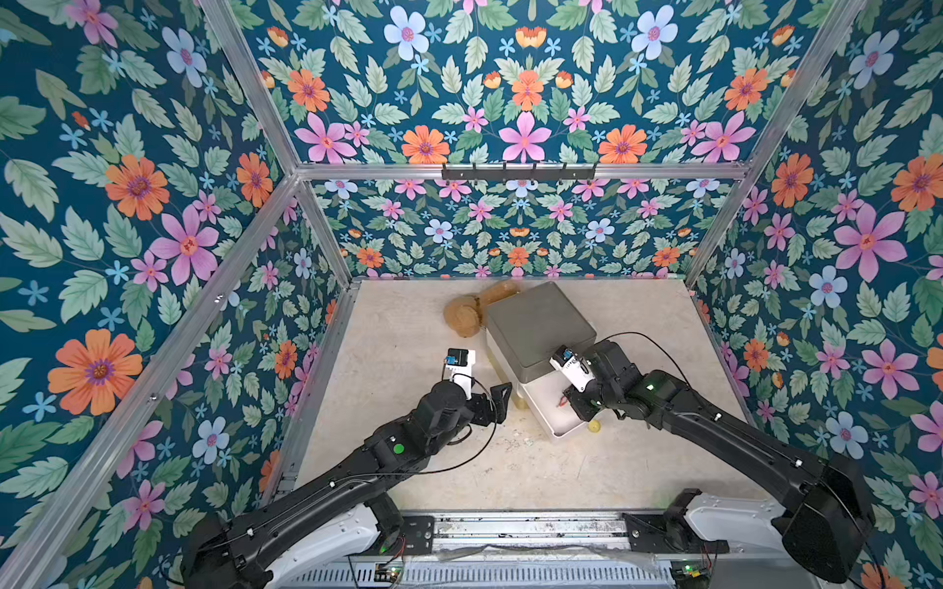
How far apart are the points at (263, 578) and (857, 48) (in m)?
1.32
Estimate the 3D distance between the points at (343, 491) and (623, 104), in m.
0.94
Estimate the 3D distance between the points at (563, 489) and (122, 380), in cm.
82.1
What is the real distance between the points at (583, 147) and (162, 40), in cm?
84.6
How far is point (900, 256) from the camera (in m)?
0.61
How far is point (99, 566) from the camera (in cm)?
50.8
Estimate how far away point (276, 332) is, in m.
0.92
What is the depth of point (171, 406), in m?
0.63
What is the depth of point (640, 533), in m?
0.74
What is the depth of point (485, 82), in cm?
79.7
